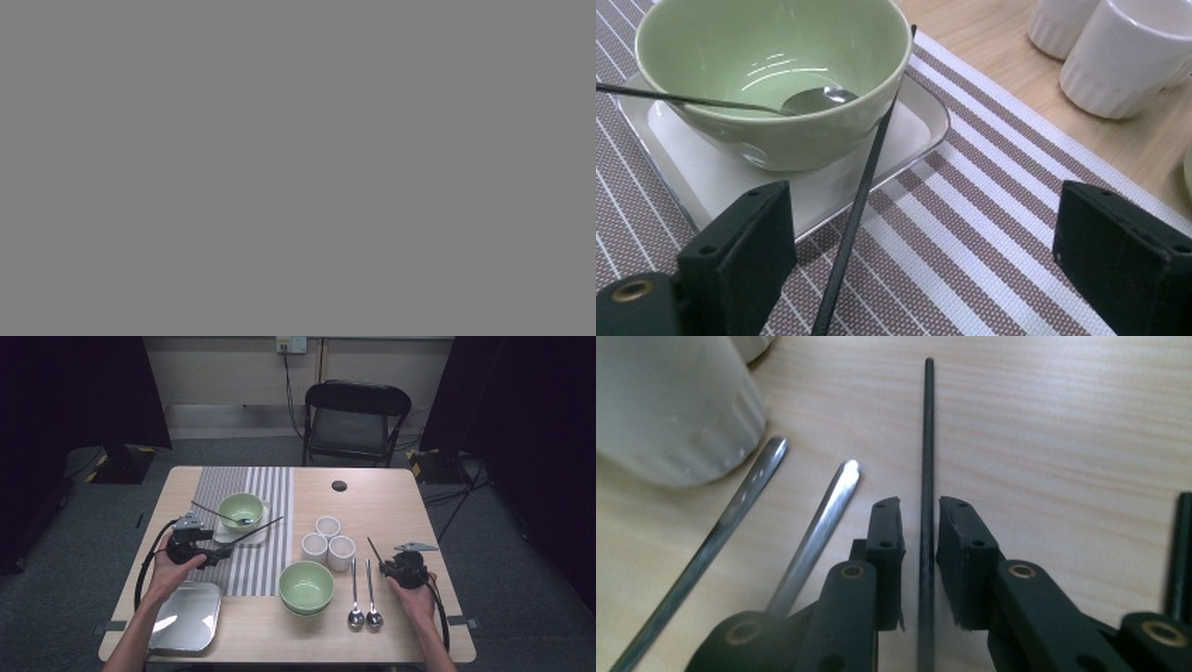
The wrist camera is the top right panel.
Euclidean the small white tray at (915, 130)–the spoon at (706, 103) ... 4.9 in
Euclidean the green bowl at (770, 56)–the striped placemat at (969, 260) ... 6.5 in
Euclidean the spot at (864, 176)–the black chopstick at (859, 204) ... 0.6 in
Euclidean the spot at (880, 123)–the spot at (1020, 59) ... 6.1 in
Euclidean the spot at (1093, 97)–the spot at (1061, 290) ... 5.5 in
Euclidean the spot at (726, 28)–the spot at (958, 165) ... 6.0 in
